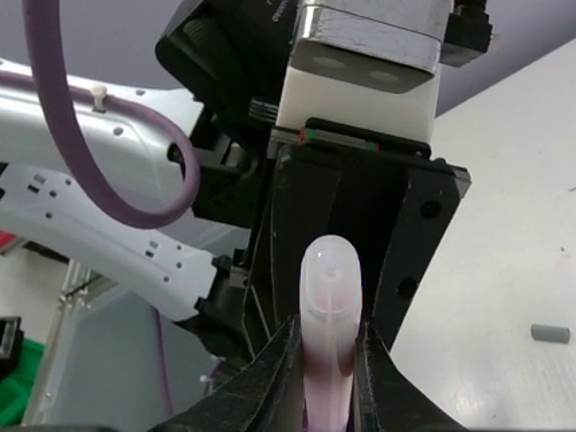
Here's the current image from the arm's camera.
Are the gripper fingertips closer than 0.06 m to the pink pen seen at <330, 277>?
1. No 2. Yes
2
